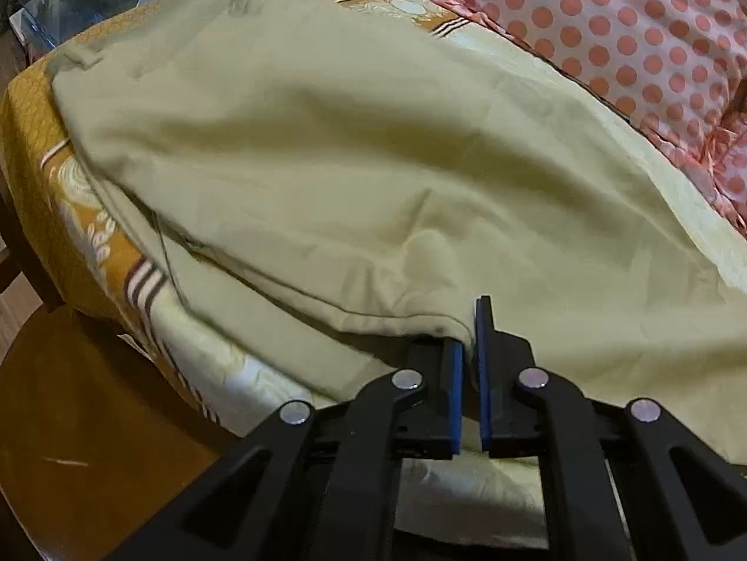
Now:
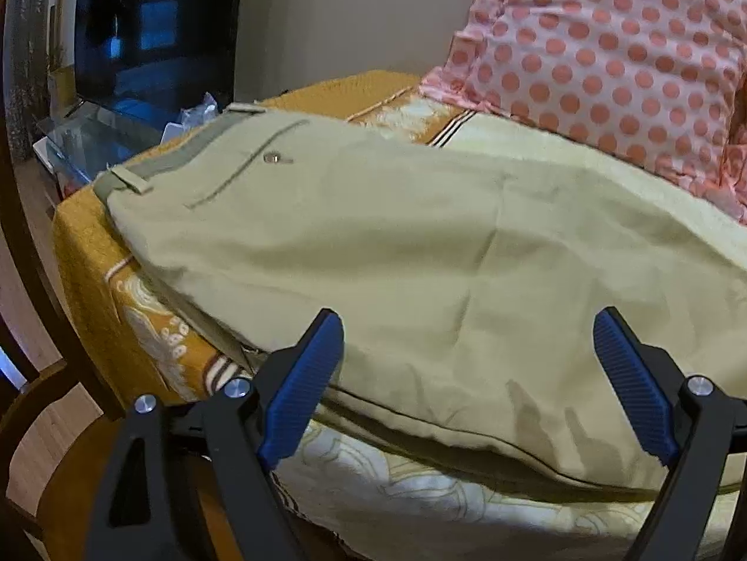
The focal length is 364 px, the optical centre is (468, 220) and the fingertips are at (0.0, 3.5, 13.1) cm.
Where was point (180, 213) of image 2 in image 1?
[125, 87]
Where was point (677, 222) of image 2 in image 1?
[653, 186]
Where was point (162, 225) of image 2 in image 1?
[103, 103]
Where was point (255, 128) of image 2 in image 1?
out of view
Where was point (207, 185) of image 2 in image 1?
[160, 53]
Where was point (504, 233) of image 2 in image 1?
[487, 136]
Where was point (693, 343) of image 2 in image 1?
[645, 305]
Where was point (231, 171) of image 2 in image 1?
[190, 35]
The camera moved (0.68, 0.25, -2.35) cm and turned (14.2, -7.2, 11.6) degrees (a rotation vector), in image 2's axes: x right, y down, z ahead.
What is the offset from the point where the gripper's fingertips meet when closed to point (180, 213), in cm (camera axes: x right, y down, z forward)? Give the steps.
In image 1: (125, 87)
Lens distortion: too large to triangulate
Depth ≈ 15.0 cm
Right of the camera ≈ -15.5 cm
Down from the camera ≈ -0.4 cm
From the fingertips = (right, down, depth) - fingertips = (-15.5, -0.4, 15.0) - (0.0, 3.5, 13.1) = (-15.5, -3.9, 1.9) cm
If I closed now, would that point be between the fingertips? no
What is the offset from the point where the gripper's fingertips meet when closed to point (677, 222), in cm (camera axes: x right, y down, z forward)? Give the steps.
In image 1: (653, 186)
Lens distortion: too large to triangulate
Depth ≈ 28.4 cm
Right of the camera ≈ 18.5 cm
Down from the camera ≈ 0.2 cm
From the fingertips = (right, down, depth) - fingertips = (18.5, 0.2, 28.4) - (0.0, 3.5, 13.1) = (18.5, -3.3, 15.3) cm
If I closed now, would that point be between the fingertips? no
